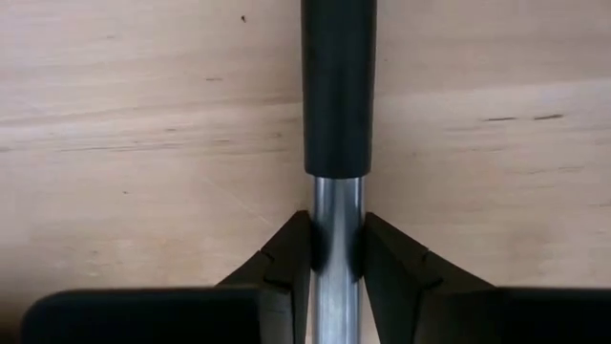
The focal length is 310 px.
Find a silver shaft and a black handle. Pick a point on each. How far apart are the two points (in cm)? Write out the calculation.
Silver shaft: pixel (338, 192), depth: about 9.2 cm
Black handle: pixel (338, 20), depth: about 7.9 cm
Difference in the image plane: about 4.5 cm
Depth difference = 9.2 - 7.9 = 1.3 cm
Total distance = sqrt(difference in the image plane^2 + depth difference^2) = sqrt(4.5^2 + 1.3^2) = 4.7 cm
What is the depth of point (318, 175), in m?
0.091
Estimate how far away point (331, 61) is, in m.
0.082
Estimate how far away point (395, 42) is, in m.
0.098
